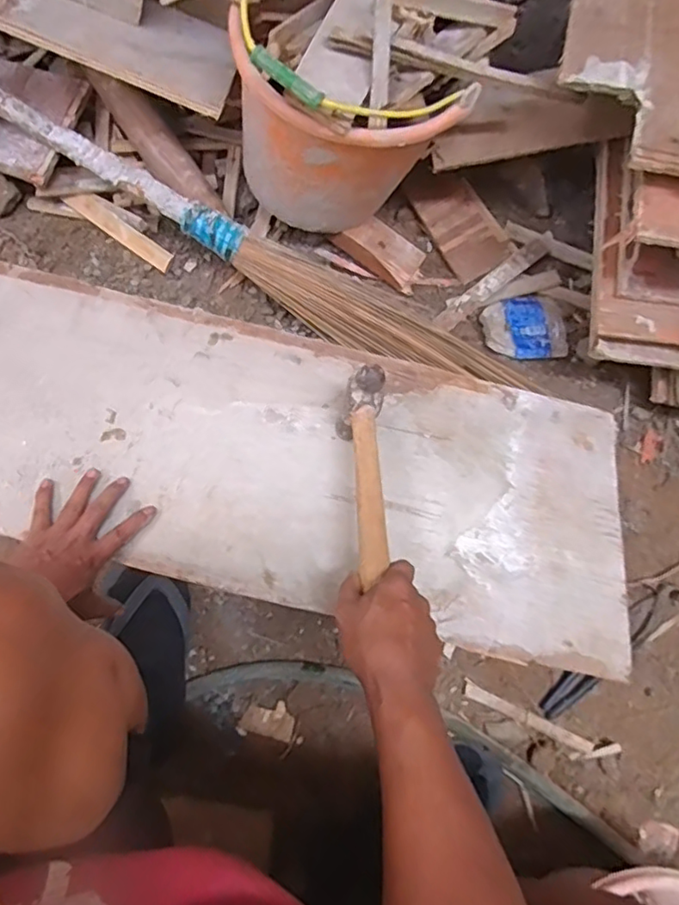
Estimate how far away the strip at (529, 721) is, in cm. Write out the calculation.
Opposite edges: (464, 687), (592, 751)
Actual size ≈ 17.8 cm
Apparent size = √((592 - 464)² + (751 - 687)²) = 143 px
Focal length ≈ 580 px
Depth = focal length · actual size / apparent size = 580 · 17.8 / 143 = 72.2 cm
